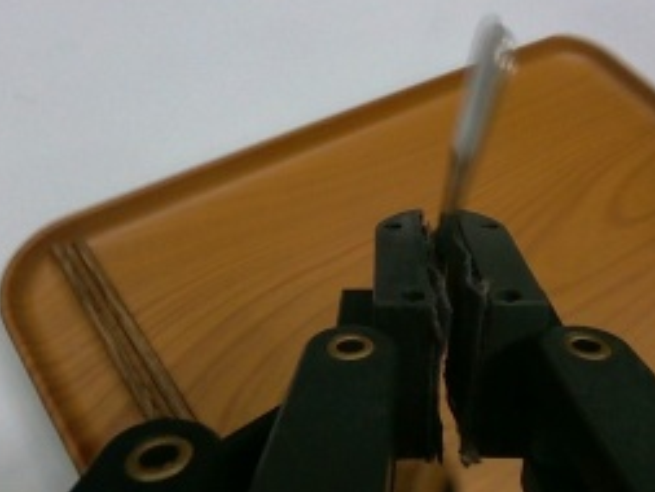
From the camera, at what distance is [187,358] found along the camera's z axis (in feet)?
0.690

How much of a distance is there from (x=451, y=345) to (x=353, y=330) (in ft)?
0.060

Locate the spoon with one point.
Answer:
(480, 97)

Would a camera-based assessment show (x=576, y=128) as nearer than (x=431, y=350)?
No

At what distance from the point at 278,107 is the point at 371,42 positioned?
0.285ft

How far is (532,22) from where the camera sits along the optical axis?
391 millimetres

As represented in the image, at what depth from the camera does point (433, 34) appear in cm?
35.9

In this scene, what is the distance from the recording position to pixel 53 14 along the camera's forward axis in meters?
0.310

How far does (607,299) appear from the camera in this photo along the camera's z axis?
257 mm

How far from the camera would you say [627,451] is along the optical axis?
0.051m

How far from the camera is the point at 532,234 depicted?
27.1 centimetres

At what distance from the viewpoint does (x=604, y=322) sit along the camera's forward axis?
0.249 meters

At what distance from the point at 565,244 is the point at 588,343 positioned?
21.9 centimetres

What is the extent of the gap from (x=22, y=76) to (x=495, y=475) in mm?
277

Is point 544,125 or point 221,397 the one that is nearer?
point 221,397

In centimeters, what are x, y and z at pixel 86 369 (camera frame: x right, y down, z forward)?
(-8.3, 4.3, 20.3)

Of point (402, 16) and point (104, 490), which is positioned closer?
point (104, 490)

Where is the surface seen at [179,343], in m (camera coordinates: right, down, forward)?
(-0.054, 0.036, 0.213)
